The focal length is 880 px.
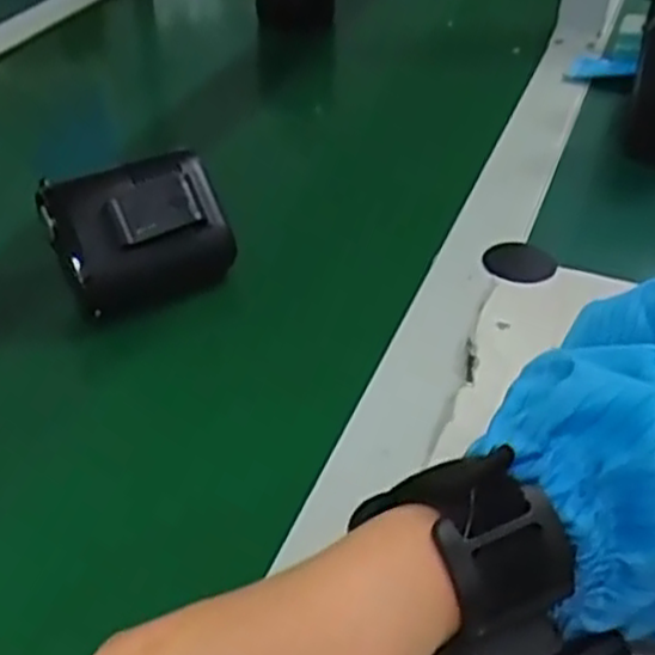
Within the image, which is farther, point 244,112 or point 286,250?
point 286,250

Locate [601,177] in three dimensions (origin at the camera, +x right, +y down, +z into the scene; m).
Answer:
(0.178, -0.097, 0.572)

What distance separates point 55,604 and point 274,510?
146 mm

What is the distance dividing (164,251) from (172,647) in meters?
0.263

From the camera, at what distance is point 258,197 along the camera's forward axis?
50.07 inches

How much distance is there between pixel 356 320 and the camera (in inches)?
56.52

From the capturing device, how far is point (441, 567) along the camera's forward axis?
0.717 feet

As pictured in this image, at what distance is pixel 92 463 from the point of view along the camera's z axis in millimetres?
493

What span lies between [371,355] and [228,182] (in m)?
0.409

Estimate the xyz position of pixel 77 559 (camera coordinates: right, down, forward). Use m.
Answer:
(-0.145, 0.134, 0.509)

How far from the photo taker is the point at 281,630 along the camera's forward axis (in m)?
0.202

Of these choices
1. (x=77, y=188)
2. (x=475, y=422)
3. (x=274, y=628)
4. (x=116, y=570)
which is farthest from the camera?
(x=116, y=570)

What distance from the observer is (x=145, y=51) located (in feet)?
3.153

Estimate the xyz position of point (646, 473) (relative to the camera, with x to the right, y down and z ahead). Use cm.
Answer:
(8.1, 3.7, 22.6)

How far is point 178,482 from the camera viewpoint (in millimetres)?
488

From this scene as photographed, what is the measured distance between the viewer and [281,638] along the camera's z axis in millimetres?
200

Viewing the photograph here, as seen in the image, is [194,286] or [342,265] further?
[342,265]

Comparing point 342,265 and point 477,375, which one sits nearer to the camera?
point 477,375

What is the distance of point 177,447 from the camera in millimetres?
480

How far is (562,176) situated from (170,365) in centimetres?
29.2

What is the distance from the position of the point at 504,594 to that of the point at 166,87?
90.5 cm

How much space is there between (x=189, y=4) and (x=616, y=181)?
807 mm

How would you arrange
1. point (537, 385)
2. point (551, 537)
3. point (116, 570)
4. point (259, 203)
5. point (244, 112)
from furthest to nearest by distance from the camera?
point (259, 203) > point (244, 112) > point (116, 570) > point (537, 385) > point (551, 537)
